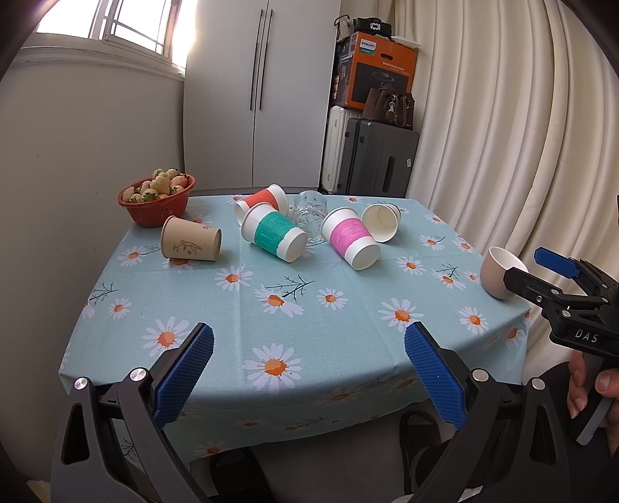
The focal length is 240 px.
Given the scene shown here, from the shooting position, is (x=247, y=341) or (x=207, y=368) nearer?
(x=207, y=368)

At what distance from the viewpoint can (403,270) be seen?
0.397m

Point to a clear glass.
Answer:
(310, 214)

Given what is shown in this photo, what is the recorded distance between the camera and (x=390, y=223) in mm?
444

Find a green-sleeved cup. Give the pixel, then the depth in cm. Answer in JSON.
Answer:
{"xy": [274, 236], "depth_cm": 35.8}

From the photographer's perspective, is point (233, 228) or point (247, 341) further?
point (233, 228)

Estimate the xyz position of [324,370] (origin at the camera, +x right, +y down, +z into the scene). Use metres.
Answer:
(0.014, 0.119, 0.235)

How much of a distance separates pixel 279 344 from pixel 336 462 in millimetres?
451

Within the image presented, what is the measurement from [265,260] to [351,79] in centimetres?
134.1

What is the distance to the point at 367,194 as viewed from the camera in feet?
4.430

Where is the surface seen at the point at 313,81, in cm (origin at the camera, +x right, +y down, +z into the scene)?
(1.5, -120.9, 130.3)

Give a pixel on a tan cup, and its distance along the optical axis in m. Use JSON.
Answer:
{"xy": [191, 243], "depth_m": 0.326}

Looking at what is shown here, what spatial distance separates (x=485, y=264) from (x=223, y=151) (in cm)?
163.7

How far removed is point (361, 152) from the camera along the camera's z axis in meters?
1.227

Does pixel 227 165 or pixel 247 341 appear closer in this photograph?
pixel 247 341

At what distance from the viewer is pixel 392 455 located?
1.439 feet

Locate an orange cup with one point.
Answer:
[261,199]

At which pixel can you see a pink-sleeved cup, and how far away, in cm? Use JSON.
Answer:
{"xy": [349, 241], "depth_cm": 36.6}

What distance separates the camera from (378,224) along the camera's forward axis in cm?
45.9

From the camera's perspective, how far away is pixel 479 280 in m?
0.393

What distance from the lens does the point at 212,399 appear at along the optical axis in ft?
0.641

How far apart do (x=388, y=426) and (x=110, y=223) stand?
3.727 ft
